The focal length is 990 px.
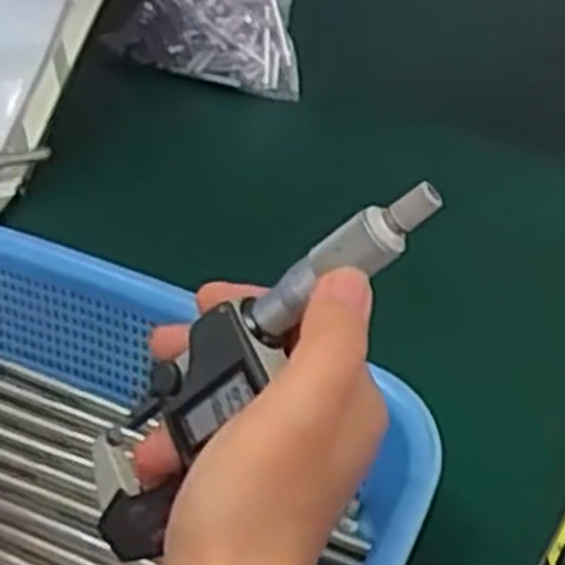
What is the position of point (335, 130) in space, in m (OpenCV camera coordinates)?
(0.037, -0.107, 0.692)

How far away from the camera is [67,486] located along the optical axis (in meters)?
0.430

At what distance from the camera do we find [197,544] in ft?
0.910

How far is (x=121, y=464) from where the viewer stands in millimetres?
361

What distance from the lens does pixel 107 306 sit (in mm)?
467

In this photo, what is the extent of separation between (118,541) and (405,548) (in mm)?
99

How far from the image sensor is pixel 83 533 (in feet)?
1.341

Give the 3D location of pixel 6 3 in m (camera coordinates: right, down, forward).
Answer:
(-0.172, -0.175, 0.635)

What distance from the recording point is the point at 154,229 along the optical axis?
698 millimetres

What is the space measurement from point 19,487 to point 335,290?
0.198m

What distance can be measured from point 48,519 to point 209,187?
0.327m

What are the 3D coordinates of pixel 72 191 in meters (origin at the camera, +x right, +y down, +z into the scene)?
(-0.142, -0.063, 0.698)

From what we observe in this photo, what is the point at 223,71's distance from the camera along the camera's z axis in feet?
2.275

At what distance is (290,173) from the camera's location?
2.261 ft

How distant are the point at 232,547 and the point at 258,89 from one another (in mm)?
475

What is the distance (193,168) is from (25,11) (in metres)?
0.150

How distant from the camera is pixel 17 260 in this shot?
471 mm

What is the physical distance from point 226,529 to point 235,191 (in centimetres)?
44.2
